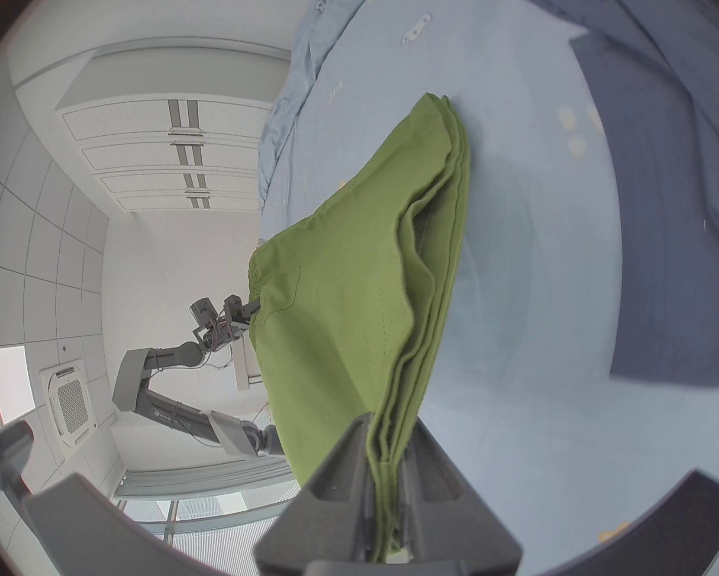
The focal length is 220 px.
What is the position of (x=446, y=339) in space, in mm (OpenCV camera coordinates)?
(65, 38, 158)

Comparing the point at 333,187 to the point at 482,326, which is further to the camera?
the point at 333,187

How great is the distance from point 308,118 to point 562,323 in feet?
2.20

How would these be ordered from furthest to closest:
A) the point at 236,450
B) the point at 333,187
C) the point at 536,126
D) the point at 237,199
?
the point at 237,199, the point at 236,450, the point at 333,187, the point at 536,126

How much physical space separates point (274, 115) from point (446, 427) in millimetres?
1043

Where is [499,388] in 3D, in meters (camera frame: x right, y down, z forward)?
(0.088, 0.063, 0.118)

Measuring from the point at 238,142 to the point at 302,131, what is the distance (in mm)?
1220

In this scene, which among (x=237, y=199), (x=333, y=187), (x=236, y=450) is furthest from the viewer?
(x=237, y=199)

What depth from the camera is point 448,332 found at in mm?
157

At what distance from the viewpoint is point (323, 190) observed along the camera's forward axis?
15.21 inches

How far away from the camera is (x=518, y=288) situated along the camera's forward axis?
11.1 centimetres

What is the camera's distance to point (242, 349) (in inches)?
123.92

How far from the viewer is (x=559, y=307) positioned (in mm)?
89

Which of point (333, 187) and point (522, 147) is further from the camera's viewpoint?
point (333, 187)

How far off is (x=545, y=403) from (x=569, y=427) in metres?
0.02

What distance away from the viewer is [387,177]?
18.6cm

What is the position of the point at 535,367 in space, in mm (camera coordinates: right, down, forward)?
(98, 44, 99)

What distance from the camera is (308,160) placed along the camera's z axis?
0.47 m

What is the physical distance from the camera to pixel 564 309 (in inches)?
3.42

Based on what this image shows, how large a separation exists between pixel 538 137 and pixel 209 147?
1950 millimetres

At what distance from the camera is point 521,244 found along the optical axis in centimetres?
10.8

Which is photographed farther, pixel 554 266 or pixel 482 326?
pixel 482 326

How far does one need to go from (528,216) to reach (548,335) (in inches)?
2.65
